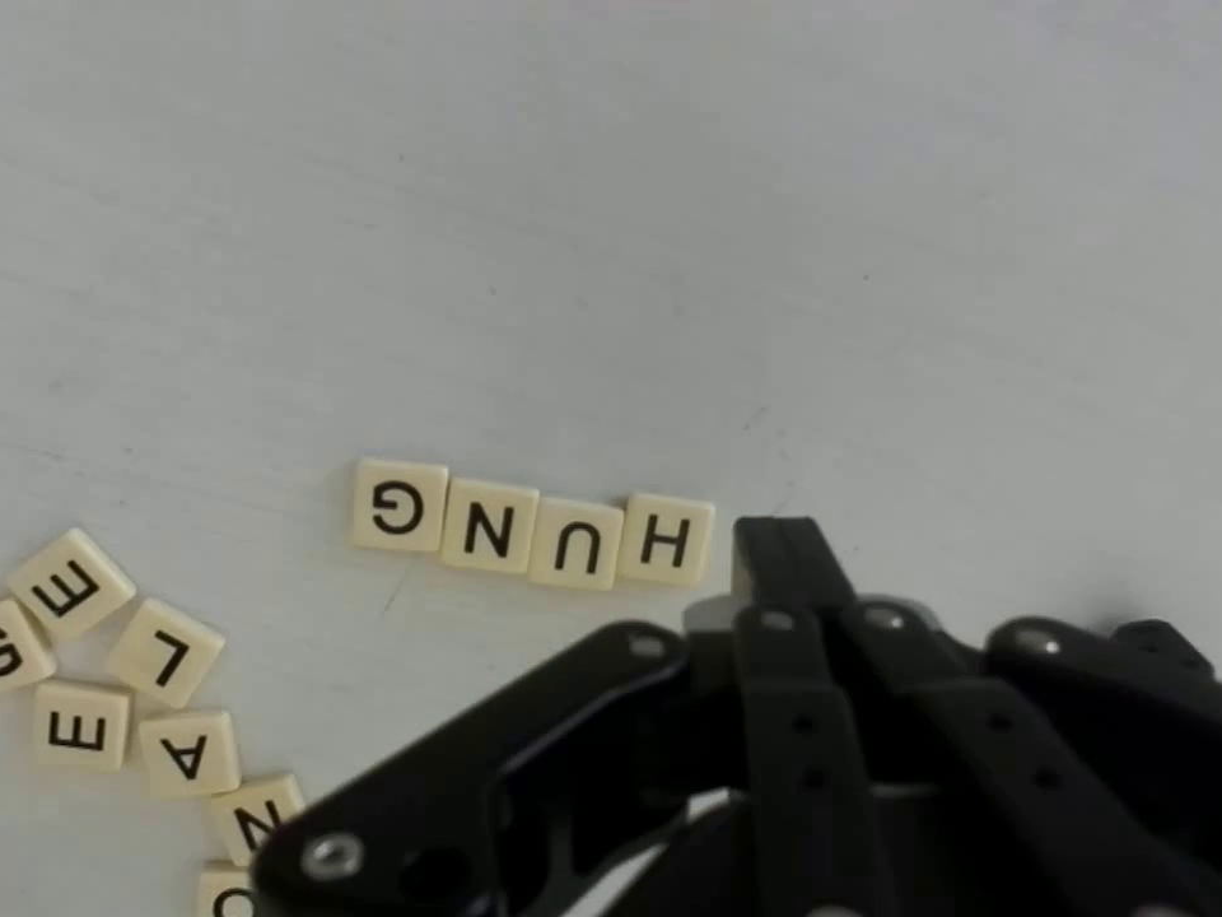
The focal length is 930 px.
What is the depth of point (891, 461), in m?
0.21
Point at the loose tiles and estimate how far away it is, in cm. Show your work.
Position in the image: (83, 726)
Edge pixels: (33, 719), (130, 732)
Size in the image = √((130 − 33)² + (732 − 719)²) = 98 px
Real size ≈ 2.0 cm
Depth = focal length × real size ÷ size in the image = 930 × 2.0 ÷ 98 = 19.0 cm
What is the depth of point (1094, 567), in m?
0.22
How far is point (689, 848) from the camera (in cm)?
8.9
